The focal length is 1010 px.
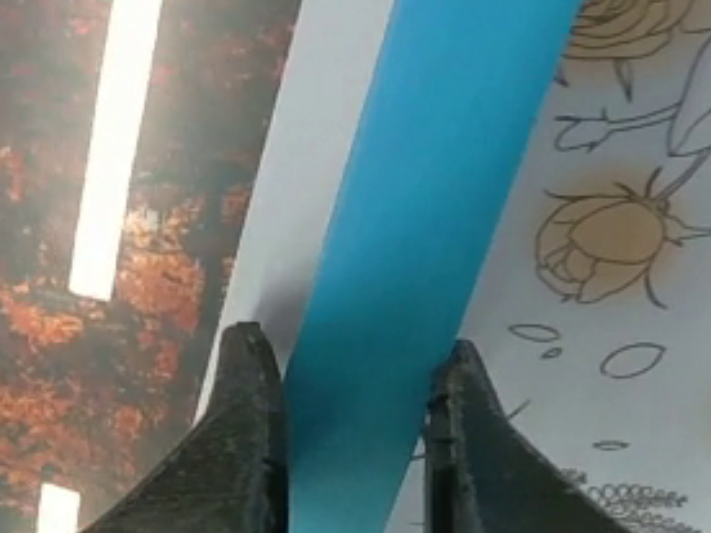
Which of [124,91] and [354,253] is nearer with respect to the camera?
[354,253]

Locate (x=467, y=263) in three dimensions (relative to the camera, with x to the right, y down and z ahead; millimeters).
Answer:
(14, 0, 126)

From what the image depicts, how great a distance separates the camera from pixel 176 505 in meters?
0.087

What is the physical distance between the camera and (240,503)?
89 mm

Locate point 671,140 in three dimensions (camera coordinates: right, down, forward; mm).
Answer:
(44, -18, 139)

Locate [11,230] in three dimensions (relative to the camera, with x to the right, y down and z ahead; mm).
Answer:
(-54, -6, 161)

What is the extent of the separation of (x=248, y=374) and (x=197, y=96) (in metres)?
0.044

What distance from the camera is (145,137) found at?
15.1 centimetres

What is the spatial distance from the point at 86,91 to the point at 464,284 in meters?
0.064

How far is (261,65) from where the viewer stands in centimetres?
14.4

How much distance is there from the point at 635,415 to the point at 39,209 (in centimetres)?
9.8

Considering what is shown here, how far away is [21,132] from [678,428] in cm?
11.1

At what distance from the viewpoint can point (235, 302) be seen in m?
0.160

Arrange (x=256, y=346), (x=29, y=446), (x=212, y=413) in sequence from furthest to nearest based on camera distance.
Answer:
(x=29, y=446) > (x=256, y=346) > (x=212, y=413)

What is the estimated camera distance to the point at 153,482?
9.4cm

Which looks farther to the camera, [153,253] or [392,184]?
[153,253]

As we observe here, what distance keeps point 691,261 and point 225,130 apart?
0.071 m

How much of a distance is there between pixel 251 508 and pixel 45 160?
8.4cm

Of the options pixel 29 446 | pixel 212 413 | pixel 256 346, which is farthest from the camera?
pixel 29 446

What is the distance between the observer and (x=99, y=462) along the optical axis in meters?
0.177

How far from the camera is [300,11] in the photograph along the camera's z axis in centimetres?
14.0

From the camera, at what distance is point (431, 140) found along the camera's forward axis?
0.393 ft

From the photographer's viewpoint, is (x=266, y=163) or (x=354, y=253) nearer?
(x=354, y=253)
